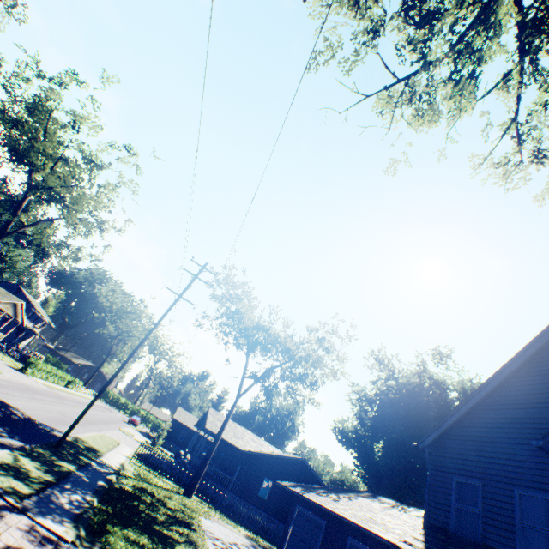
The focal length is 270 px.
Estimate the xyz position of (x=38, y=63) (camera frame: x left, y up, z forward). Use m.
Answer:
(18.70, 16.73, 21.72)

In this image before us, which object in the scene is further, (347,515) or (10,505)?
(347,515)

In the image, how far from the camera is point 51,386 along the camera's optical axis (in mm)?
35281

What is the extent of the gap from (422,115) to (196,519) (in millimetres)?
21820

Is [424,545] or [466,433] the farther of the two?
[466,433]

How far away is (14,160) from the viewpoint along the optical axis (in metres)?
25.1

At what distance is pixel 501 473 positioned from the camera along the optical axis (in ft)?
27.9

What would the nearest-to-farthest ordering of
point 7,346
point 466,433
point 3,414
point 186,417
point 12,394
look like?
point 466,433, point 3,414, point 12,394, point 7,346, point 186,417

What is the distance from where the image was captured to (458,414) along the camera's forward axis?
10414 millimetres

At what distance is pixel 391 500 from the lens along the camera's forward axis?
16812mm

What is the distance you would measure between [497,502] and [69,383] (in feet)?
193

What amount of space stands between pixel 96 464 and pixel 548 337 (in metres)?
20.0

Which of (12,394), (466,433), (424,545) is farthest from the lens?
(12,394)

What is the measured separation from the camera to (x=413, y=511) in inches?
564

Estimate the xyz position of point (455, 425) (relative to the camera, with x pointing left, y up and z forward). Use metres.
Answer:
(-7.07, -5.90, 10.70)

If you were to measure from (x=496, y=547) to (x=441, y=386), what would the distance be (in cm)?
3636

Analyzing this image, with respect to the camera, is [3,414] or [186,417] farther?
[186,417]

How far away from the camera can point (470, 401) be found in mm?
10289

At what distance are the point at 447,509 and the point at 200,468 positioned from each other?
56.3 feet

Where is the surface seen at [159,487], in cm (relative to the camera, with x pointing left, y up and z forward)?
(704, -1301, 1675)

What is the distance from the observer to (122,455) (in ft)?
64.2

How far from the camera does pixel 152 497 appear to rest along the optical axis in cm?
1389

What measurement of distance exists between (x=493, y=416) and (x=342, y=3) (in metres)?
16.0
